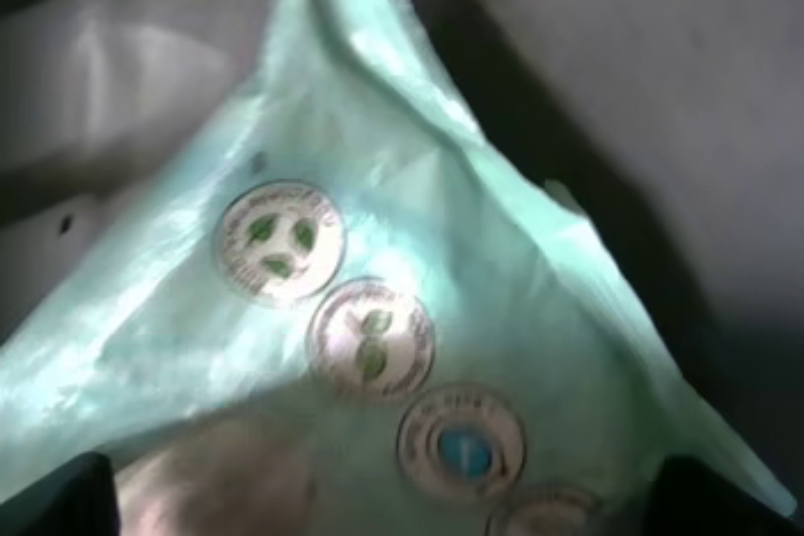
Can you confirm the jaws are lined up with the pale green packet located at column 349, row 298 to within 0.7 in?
No

